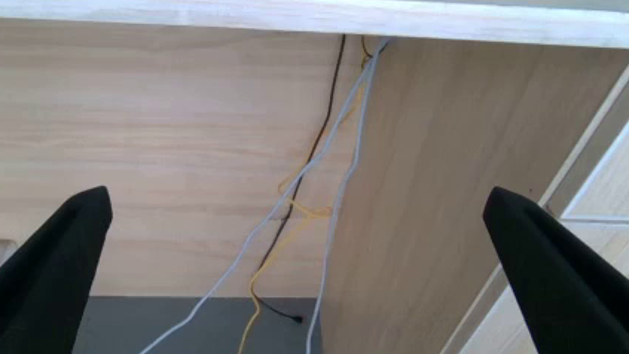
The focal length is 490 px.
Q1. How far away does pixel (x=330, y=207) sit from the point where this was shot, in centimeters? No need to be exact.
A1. 99 centimeters.

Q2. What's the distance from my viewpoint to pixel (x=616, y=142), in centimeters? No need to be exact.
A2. 34 centimeters.

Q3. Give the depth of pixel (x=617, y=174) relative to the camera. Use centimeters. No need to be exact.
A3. 36 centimeters.

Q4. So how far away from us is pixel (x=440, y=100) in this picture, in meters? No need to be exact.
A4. 0.56 meters.

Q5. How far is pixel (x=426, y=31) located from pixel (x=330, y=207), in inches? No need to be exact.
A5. 29 inches.

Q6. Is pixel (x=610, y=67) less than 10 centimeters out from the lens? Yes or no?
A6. No.

